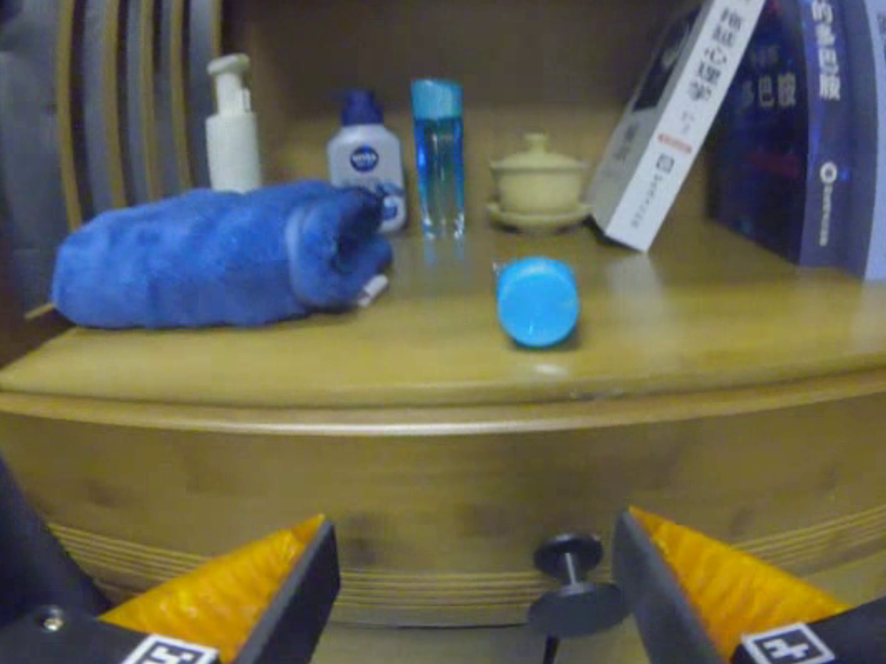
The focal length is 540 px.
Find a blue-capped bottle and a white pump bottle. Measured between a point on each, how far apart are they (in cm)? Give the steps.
Blue-capped bottle: at (539, 300), depth ≈ 19.6 cm
White pump bottle: at (232, 126), depth ≈ 36.5 cm
Difference in the image plane ≈ 26.9 cm
Depth difference = 36.5 - 19.6 = 16.9 cm
Straight-line distance = √(difference in the image plane² + depth difference²) = √(26.9² + 16.9²) = 31.8 cm
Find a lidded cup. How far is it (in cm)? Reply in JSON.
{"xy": [539, 184], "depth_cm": 39.2}
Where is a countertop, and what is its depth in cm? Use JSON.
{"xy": [729, 341], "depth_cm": 20.8}
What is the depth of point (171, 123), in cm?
34.3
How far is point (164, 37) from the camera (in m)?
0.307
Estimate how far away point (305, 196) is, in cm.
25.0
